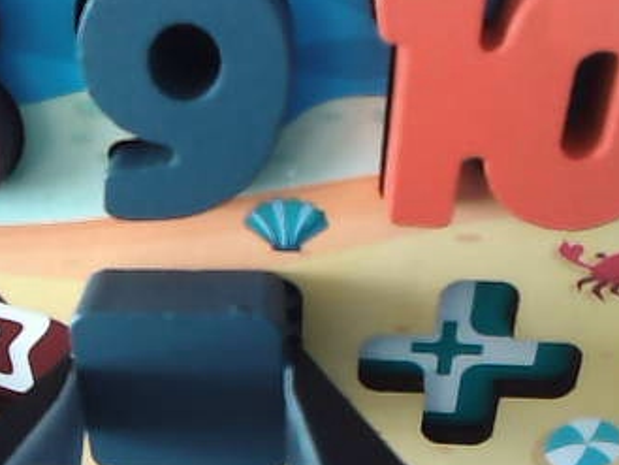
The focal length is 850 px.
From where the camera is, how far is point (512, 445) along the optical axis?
155 millimetres

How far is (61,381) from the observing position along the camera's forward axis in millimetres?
113

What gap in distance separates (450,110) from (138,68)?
1.61 inches

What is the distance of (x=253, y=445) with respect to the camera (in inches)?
5.00

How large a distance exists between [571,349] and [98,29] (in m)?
0.091

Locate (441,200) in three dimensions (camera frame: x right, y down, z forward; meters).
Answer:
(0.018, -0.004, 0.120)

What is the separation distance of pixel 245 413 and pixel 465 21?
61mm

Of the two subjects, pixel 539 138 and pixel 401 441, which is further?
pixel 401 441

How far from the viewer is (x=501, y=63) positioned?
0.109m

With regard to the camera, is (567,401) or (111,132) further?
(567,401)

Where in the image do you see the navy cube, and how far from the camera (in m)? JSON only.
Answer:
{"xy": [185, 366], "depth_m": 0.119}

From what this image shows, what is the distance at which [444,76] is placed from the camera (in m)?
0.110

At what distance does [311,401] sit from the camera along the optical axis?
104 millimetres

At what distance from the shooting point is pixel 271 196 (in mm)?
129

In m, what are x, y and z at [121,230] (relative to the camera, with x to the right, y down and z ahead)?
(-0.029, 0.000, 0.132)

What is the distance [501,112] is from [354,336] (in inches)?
1.87

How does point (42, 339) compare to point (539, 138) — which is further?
point (42, 339)

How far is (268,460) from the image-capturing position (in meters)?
0.129
